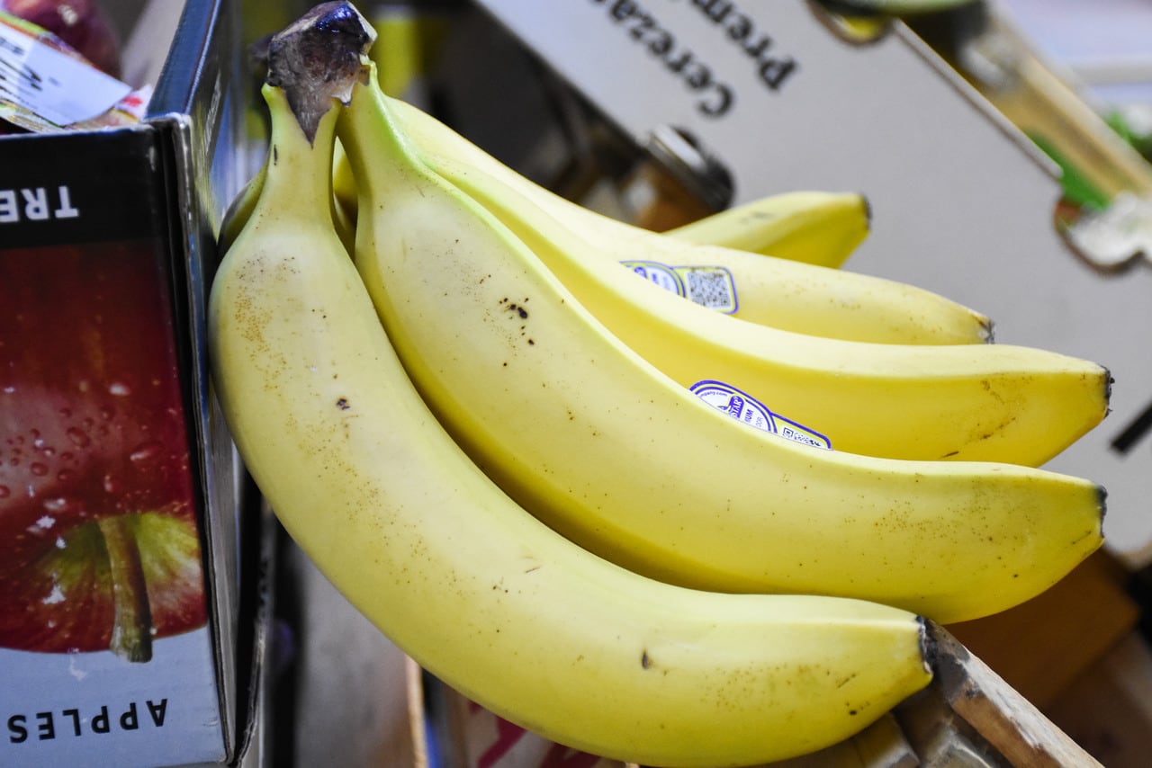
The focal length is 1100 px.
The object referred to as the paper label seen at 756,414 is roughly 35 mm long.
Seen from the camera, the yellow banana seen at 683,444 lies at a depth of 229 mm.
The range from the camera to the paper label seen at 756,414 is 252 mm.
